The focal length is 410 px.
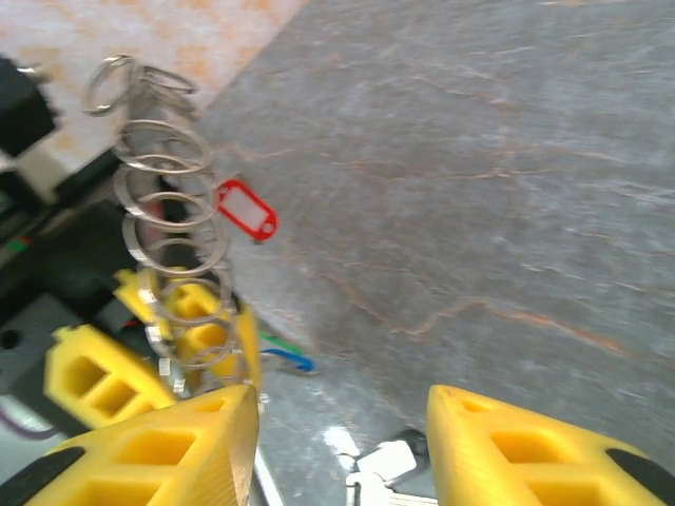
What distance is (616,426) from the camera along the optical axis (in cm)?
18.1

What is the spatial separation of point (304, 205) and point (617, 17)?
271 mm

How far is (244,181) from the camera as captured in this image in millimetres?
441

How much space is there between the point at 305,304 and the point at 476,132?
0.181m

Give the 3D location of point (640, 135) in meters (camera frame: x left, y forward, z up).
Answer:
(-0.174, 0.238, 0.067)

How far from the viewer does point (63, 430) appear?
117 millimetres

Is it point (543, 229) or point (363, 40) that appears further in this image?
point (363, 40)

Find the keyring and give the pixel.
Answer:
(262, 222)

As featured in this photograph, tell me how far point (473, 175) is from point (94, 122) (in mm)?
565

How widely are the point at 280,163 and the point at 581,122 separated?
26.9 centimetres

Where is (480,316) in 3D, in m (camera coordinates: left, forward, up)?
(-0.080, 0.237, -0.039)

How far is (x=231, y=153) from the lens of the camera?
19.09 inches

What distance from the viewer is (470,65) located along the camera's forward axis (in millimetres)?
342

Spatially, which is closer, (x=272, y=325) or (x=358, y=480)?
(x=358, y=480)

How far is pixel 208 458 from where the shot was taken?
0.062 meters

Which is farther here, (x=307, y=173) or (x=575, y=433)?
(x=307, y=173)

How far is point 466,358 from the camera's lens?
0.230m

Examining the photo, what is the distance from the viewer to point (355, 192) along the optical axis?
1.120 feet
